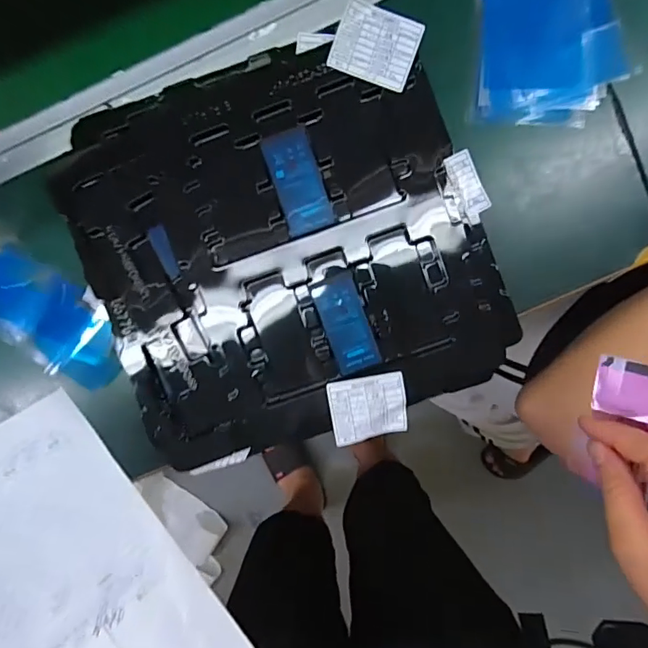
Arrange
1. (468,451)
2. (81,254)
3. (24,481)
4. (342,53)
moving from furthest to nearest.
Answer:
(468,451)
(81,254)
(342,53)
(24,481)

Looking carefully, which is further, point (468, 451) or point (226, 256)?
point (468, 451)

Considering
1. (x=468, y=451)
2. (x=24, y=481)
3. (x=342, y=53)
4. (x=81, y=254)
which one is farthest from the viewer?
(x=468, y=451)

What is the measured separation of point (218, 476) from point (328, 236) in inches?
38.27

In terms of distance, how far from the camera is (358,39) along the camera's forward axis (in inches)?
14.13

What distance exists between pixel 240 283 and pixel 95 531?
0.644 ft

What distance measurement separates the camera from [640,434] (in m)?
0.271

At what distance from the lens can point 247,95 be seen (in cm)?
37.1

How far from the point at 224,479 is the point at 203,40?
101.4cm

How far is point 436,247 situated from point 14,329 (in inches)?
14.60

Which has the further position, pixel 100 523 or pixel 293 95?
pixel 293 95

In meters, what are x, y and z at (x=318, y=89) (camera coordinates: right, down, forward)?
(-0.004, -0.176, 0.369)

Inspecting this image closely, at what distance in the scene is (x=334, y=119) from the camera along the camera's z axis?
378 mm

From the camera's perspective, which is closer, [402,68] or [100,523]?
[100,523]

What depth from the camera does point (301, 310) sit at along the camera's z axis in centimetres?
39.3

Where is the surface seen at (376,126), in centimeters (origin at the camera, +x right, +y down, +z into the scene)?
(4.1, -15.2, 37.9)

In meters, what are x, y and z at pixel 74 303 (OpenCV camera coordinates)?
(-0.220, -0.018, 0.433)

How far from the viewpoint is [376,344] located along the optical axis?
0.391 meters

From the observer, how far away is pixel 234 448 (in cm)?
42.3

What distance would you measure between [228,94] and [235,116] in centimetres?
1.9

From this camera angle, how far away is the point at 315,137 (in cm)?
37.7

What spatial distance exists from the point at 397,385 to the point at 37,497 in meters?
0.254

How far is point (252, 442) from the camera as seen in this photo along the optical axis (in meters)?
0.423
